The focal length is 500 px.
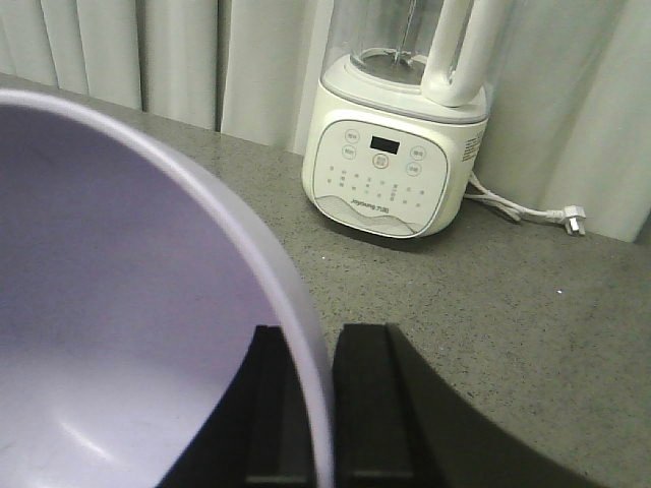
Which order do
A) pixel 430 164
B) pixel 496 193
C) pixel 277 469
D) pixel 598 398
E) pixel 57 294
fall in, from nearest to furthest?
1. pixel 277 469
2. pixel 57 294
3. pixel 598 398
4. pixel 430 164
5. pixel 496 193

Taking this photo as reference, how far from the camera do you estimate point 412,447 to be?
0.245 feet

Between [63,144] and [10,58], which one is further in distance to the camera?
[10,58]

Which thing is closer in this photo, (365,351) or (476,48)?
(365,351)

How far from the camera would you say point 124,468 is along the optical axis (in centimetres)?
15.2

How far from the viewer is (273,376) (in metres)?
0.09

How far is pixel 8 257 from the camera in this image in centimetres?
14.5

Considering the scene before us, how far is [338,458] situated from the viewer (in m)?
0.07

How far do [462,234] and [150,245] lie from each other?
56.9 centimetres

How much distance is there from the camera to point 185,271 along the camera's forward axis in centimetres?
14.1

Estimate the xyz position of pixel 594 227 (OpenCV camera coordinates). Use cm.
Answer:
(37.7, 0.0, 71.6)

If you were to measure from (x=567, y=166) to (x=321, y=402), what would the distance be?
2.319 feet

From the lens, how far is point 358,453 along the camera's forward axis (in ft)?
0.24

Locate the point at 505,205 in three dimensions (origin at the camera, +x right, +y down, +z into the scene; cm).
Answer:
(25.0, -3.0, 70.9)

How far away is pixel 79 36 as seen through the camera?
795 millimetres

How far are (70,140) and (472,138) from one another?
489 mm

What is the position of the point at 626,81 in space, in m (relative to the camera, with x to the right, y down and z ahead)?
(0.372, -0.181, 0.633)

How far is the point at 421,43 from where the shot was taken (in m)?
0.59

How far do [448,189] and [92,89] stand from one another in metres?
0.62

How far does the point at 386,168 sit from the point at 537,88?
256 mm

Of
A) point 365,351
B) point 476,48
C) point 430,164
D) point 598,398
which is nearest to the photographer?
point 365,351

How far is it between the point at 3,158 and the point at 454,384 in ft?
1.35

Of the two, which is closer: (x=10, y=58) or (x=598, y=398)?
(x=598, y=398)
